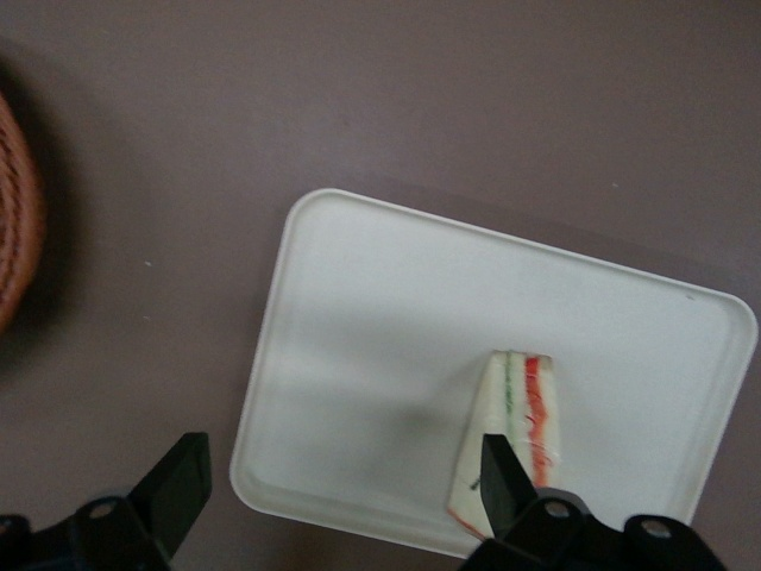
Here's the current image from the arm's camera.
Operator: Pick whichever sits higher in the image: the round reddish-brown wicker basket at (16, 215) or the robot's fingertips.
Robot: the round reddish-brown wicker basket at (16, 215)
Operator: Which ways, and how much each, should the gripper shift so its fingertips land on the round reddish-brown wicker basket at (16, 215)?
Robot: left 23.0 cm, up 7.8 cm and forward 15.6 cm
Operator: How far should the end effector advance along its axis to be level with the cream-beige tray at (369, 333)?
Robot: 20.4 cm
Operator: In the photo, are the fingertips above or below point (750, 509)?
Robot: above
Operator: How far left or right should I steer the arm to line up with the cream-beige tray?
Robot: right 0.2 cm
